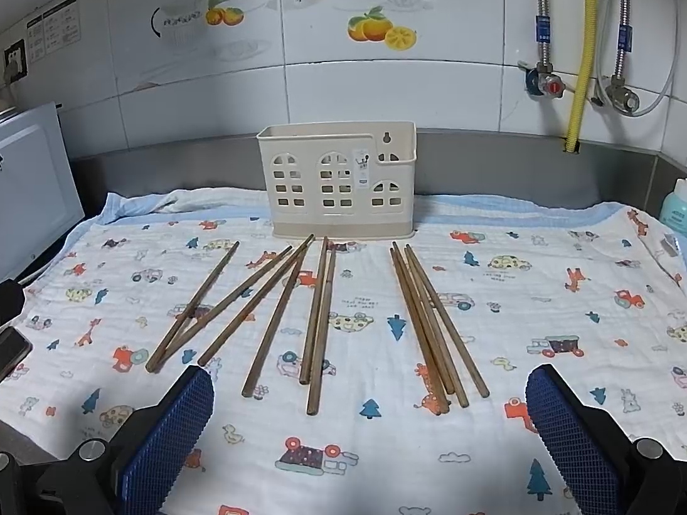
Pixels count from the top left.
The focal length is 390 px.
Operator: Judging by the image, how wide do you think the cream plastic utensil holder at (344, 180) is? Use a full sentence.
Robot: The cream plastic utensil holder at (344, 180) is roughly 18.8 centimeters across.
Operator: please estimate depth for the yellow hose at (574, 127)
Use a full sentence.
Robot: In camera coordinates, the yellow hose at (574, 127) has a depth of 52.6 centimeters.
